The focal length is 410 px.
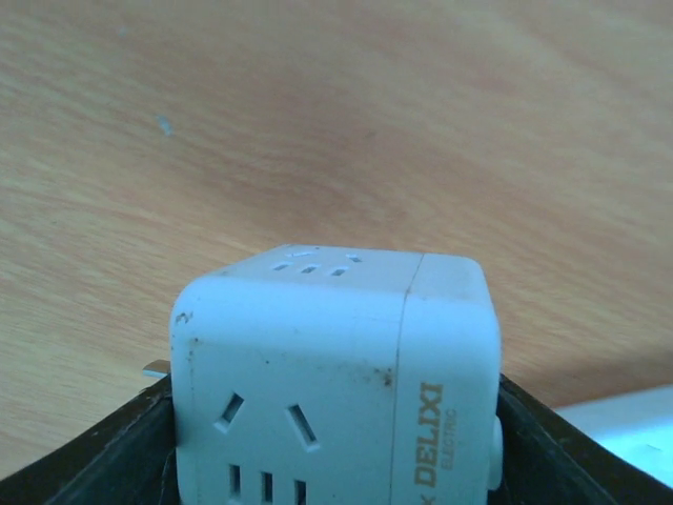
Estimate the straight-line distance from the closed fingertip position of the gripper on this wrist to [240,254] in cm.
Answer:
10.4

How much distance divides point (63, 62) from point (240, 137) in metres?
0.079

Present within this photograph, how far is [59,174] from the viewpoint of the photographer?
174 millimetres

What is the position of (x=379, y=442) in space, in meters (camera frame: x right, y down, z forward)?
(0.007, 0.031, 0.067)

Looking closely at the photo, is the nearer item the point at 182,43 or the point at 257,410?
the point at 257,410

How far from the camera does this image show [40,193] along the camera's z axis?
0.173 m

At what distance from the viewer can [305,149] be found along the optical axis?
0.611 ft

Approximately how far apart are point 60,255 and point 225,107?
0.095 m

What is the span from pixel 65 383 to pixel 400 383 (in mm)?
173

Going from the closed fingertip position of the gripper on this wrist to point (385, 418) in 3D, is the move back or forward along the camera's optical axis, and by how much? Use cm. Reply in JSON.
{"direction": "back", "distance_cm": 2.9}

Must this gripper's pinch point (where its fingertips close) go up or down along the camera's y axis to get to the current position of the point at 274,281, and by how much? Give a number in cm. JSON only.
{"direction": "up", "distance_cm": 2.8}

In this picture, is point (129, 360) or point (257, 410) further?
point (129, 360)

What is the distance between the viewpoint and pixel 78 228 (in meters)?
0.175

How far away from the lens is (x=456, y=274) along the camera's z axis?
87 millimetres

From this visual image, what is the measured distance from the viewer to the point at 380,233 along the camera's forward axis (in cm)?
19.2

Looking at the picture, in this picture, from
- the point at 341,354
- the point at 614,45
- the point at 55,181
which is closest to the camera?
the point at 341,354

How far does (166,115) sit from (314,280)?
0.449 feet

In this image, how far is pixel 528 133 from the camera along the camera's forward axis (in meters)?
0.199

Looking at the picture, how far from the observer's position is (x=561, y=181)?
0.202 meters

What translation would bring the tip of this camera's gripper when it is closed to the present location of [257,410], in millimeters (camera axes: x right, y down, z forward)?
(-14, -6, -24)

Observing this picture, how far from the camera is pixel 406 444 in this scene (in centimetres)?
6.6

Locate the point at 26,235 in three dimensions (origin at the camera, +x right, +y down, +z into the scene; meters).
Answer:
(-0.130, -0.006, 0.173)

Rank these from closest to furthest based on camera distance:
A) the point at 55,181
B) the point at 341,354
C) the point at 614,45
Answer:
the point at 341,354
the point at 55,181
the point at 614,45

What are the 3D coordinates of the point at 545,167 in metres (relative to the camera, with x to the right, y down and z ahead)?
(0.104, -0.040, 0.201)

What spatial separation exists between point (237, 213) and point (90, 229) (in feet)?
0.205

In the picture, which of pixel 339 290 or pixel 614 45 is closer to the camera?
pixel 339 290

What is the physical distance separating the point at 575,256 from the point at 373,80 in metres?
0.132
